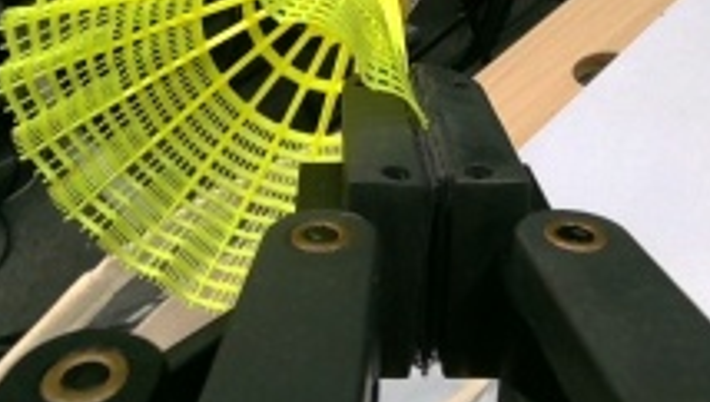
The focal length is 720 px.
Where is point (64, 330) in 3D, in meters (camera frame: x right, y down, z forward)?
(-0.086, 0.038, 0.219)

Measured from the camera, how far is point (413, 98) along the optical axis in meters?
0.114

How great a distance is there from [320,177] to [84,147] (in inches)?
2.81

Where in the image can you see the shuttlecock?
(204, 98)

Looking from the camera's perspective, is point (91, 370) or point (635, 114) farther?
point (635, 114)

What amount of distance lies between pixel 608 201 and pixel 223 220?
33.3 centimetres

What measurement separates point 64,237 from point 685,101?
1.367 metres

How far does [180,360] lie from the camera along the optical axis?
0.236 feet

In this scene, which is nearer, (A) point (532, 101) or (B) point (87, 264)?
(A) point (532, 101)

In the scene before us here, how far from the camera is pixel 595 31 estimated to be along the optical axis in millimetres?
597

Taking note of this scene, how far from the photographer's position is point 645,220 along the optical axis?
42.5 cm

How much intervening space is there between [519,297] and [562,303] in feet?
0.036

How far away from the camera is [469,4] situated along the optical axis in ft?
5.334

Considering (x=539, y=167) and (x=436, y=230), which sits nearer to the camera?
(x=436, y=230)

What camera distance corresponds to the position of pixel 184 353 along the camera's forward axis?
0.239ft

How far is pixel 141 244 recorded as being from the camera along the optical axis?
0.505 ft

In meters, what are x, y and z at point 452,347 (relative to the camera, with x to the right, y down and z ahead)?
(0.012, 0.017, 0.090)

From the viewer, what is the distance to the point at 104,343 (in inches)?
2.60
